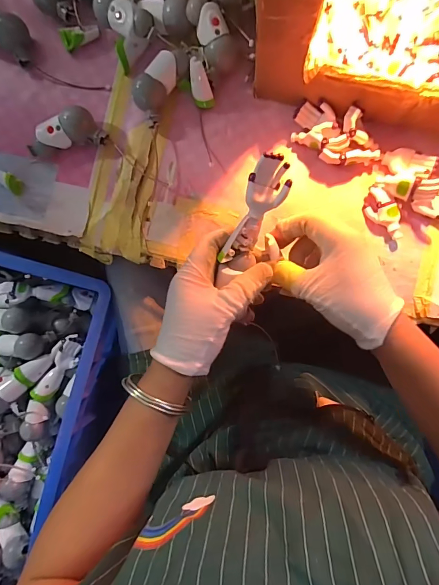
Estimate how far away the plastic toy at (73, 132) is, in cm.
39.7
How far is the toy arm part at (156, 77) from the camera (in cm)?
38.8
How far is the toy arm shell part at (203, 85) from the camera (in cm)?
38.4
